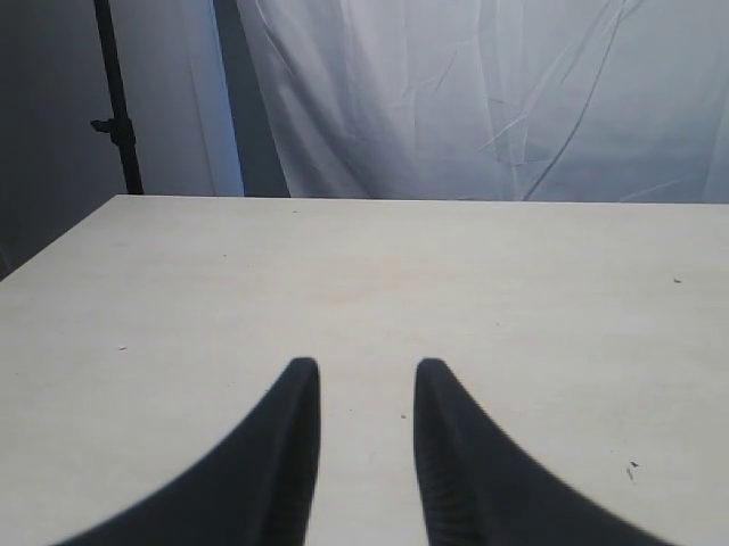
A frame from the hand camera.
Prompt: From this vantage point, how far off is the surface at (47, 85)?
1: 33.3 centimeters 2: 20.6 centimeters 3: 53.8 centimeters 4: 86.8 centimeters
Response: 4

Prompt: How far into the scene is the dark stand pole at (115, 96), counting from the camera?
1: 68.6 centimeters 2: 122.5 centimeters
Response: 1

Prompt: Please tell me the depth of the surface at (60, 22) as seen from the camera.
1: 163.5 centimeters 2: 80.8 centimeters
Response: 2

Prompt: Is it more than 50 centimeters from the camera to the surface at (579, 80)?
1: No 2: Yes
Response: 2

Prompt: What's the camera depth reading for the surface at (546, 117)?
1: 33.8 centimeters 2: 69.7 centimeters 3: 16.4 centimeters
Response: 2

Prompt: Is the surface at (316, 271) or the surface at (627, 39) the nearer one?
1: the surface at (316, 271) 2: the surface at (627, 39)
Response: 1

